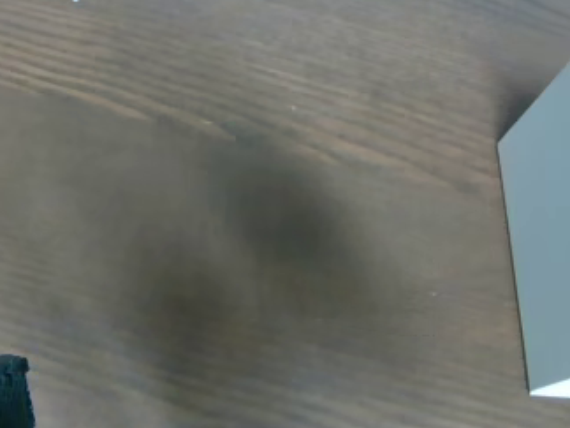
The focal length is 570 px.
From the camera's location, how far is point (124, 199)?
1.208 feet

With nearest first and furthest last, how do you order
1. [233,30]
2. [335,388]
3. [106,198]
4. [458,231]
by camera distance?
[335,388]
[106,198]
[458,231]
[233,30]

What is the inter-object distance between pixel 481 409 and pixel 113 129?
0.971 ft

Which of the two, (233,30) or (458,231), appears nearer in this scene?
(458,231)

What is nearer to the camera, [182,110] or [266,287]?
[266,287]

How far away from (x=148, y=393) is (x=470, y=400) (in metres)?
0.190

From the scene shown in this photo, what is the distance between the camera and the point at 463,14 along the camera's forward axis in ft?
1.617

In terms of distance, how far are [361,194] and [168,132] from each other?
0.140 meters

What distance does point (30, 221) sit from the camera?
35.2cm

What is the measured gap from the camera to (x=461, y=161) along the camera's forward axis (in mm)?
424

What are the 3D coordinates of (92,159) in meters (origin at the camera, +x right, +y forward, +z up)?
(-0.127, 0.377, 0.036)

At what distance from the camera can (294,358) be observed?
13.47 inches

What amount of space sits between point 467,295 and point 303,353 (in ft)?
0.386

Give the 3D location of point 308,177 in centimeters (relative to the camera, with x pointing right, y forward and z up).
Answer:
(1.7, 39.7, 2.6)

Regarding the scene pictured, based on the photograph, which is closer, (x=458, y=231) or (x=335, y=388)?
(x=335, y=388)

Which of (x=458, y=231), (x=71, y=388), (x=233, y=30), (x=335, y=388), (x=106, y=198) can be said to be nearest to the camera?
(x=71, y=388)

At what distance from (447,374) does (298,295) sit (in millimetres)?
103

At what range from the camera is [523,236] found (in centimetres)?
38.1

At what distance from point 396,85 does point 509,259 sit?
0.518 feet

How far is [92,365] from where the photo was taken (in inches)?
12.69

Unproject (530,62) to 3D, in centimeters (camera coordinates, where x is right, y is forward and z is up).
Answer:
(21.2, 48.1, 13.1)

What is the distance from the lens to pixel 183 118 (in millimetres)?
401

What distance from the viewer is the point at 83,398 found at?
0.315m
